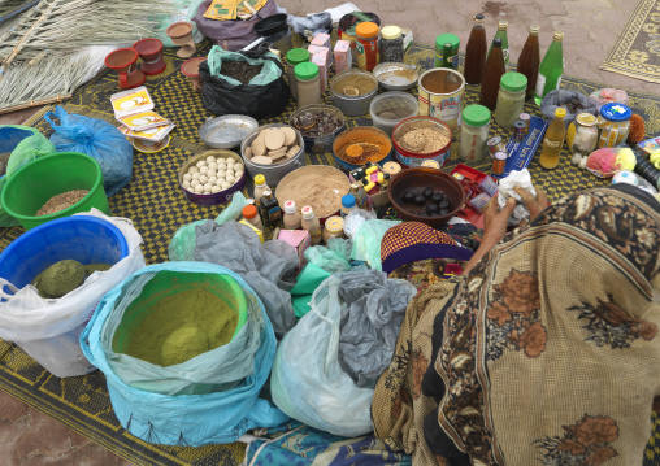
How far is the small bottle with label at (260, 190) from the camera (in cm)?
253.7
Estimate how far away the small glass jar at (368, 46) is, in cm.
321.7
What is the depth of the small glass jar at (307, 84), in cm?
303.4
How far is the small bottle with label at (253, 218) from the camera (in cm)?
239.5
